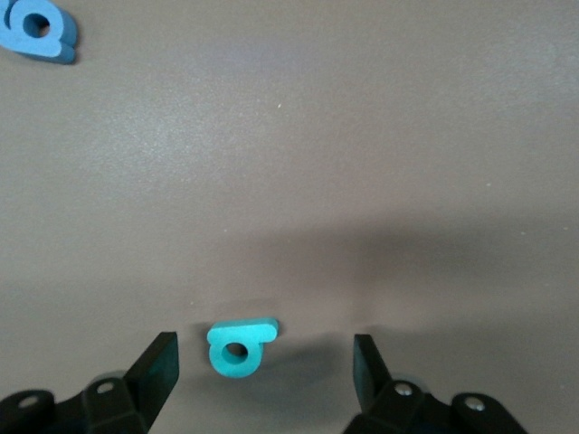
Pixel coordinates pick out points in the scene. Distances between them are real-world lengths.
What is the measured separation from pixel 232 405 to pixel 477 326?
12.2cm

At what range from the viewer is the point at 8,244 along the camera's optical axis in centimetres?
16.8

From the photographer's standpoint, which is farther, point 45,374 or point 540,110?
point 45,374

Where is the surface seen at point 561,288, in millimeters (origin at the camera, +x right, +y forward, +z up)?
(122, 156, -32)

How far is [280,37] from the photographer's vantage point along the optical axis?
0.154 meters

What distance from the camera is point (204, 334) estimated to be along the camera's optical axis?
0.167 m

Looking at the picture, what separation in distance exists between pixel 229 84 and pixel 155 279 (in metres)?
0.097

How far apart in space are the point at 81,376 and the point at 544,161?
240 millimetres

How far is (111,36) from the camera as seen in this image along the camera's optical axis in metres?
0.158

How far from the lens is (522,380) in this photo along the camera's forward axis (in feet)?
0.527

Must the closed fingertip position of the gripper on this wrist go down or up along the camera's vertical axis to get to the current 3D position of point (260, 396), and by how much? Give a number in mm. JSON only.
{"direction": "down", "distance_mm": 26}

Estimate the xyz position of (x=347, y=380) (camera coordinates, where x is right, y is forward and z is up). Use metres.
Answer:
(0.027, 0.165, -0.077)

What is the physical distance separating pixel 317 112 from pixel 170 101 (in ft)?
0.221

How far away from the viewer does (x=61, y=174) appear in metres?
0.164

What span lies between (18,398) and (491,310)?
181 mm

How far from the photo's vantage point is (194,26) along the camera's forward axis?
15.6 cm

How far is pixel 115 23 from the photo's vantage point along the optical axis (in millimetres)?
157

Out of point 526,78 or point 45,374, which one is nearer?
point 526,78

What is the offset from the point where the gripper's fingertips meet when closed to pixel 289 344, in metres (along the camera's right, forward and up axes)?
(0.010, 0.001, 0.000)

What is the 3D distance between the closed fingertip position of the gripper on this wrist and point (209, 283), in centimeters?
4.0

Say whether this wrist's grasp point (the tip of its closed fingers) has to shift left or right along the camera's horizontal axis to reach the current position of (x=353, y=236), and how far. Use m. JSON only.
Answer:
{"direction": "right", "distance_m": 0.039}

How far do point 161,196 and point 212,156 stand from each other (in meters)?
0.030

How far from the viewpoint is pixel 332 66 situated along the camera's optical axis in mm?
154

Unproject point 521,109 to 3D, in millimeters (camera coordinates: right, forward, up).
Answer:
(100, 151, 47)
